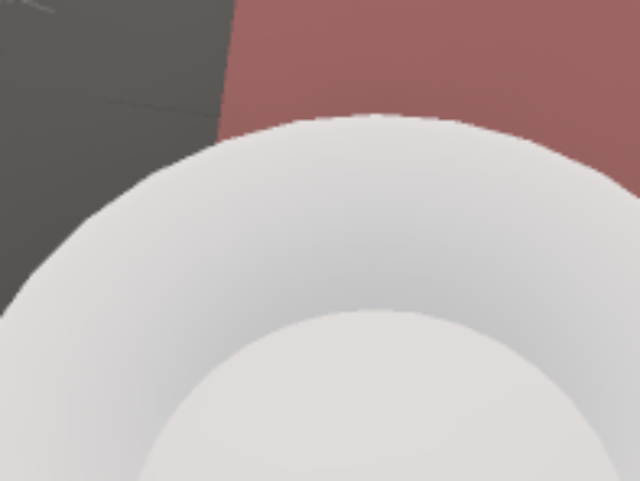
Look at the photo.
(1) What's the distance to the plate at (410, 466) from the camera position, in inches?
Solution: Approximately 13.5 in.
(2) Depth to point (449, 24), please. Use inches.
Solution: 14.3 in or so.
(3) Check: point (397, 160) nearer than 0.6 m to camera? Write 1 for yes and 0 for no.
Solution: 1
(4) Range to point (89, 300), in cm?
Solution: Approximately 33.0 cm.
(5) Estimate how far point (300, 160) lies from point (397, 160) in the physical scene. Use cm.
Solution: Just about 2.3 cm.
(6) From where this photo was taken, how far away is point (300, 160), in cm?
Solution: Point (300, 160) sits about 33.9 cm away.
